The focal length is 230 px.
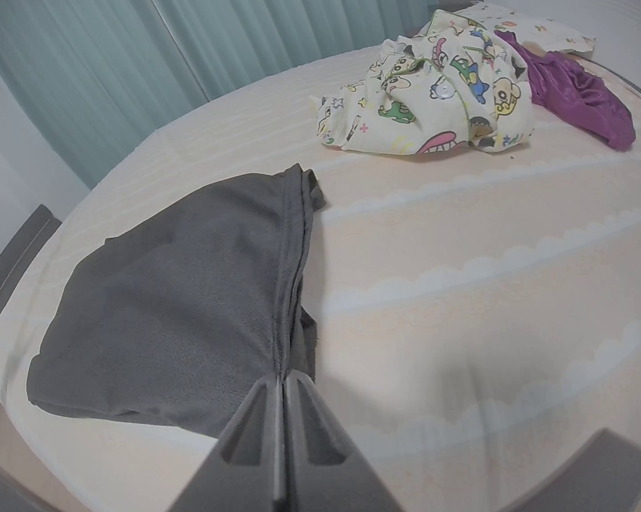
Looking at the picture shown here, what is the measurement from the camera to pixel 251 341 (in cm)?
10.9

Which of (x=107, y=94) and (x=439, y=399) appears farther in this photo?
(x=107, y=94)

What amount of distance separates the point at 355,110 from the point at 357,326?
23.2 cm

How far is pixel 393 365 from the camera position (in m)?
0.104

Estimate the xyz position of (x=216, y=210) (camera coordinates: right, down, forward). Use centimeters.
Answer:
(-8.3, -3.7, 17.3)

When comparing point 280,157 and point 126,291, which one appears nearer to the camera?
point 126,291

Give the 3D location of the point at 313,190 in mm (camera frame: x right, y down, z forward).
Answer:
(-5, -54, 190)

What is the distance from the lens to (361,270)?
14.4 centimetres

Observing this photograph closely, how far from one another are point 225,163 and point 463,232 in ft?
1.018

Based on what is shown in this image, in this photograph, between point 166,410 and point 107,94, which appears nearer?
point 166,410

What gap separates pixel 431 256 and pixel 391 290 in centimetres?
3.5

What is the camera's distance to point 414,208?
16.7 centimetres

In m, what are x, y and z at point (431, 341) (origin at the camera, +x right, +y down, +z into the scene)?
(0.055, 0.041, 0.107)

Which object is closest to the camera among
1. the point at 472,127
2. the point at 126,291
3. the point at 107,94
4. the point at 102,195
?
the point at 126,291

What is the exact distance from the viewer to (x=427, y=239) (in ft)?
0.484

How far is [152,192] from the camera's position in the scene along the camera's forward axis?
1.100 feet

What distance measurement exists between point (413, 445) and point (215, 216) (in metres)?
0.188

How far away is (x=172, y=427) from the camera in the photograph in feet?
0.299

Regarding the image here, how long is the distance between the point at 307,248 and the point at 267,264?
0.027m

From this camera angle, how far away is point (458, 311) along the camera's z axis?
0.114m

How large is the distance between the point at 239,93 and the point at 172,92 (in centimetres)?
80.6

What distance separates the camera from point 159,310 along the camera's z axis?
126 millimetres

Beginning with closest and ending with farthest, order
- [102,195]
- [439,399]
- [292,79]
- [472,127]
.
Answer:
[439,399] → [472,127] → [102,195] → [292,79]
